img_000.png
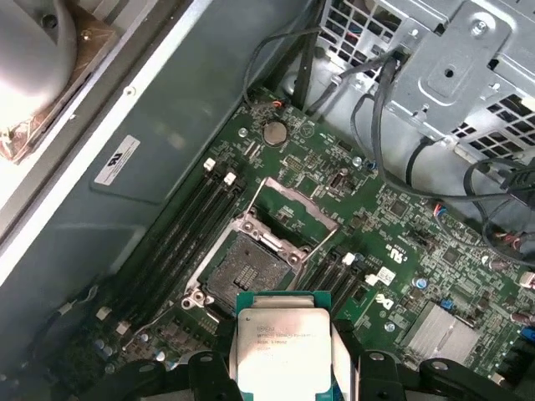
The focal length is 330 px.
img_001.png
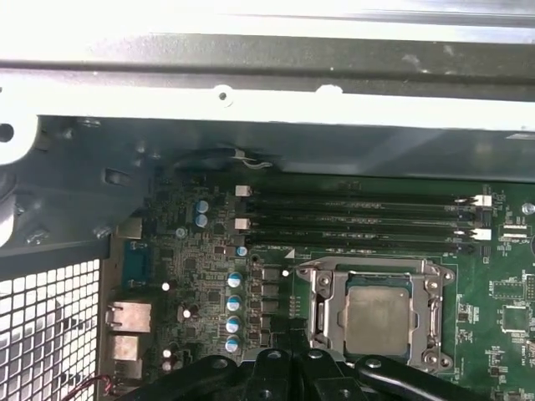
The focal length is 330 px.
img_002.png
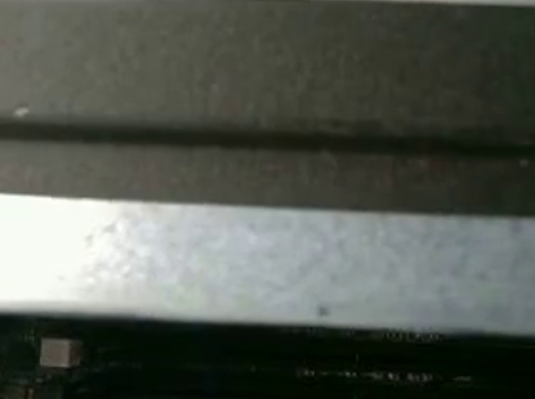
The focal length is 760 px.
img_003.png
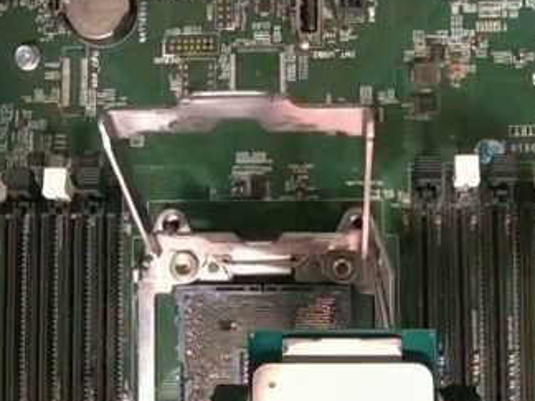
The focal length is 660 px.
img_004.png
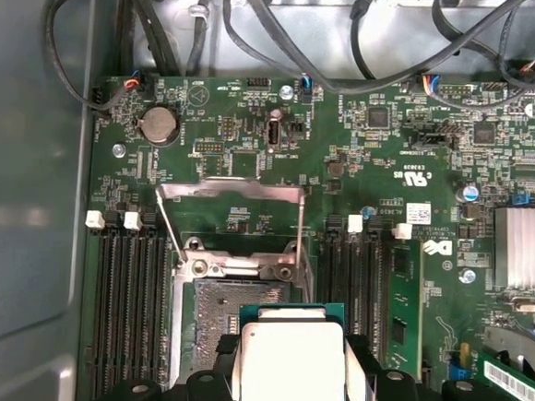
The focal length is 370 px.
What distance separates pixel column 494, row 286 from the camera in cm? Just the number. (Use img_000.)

27.4

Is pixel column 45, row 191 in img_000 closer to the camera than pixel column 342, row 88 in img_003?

yep

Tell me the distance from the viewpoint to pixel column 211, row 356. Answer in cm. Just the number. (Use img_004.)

19.4

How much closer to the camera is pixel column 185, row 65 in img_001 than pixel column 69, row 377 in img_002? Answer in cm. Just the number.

11.8

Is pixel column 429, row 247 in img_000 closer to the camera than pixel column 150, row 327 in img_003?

nope

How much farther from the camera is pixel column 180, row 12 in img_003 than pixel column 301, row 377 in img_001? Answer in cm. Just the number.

9.3

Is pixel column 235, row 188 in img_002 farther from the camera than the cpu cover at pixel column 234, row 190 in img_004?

nope

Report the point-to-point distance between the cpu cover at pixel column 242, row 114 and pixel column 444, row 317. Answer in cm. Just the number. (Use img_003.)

8.5

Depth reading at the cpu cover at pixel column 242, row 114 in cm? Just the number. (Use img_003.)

20.0

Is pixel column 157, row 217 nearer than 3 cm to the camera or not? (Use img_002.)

nope

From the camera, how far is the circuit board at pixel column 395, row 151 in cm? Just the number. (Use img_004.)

20.2

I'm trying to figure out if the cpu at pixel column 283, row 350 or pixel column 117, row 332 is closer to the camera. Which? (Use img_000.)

cpu at pixel column 283, row 350

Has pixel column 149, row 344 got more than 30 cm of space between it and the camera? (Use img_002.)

nope

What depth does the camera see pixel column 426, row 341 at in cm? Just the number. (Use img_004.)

19.2

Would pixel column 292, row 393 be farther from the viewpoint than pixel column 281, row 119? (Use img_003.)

nope

